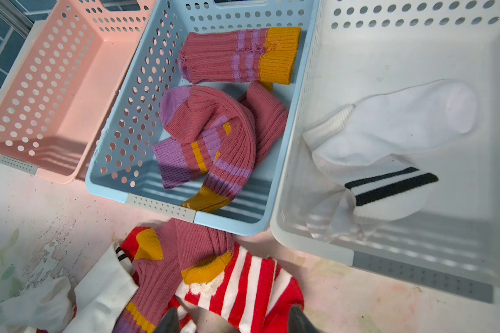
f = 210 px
What horizontal-and-vertical displacement aligns the gripper with the blue basket at [133, 113] (centimetres)? Round it. Number only. Count right and down as positive.
[-13, -5]
The blue basket at [133, 113] — how far ahead of the fingertips along the approach axis (centimetres)? Round it. Number only.
23
Is the white basket at [380, 32] positioned to the left or right of the gripper in this frame?
right
After going 50 cm forward, am I still short of the white basket at [380, 32]?
No.
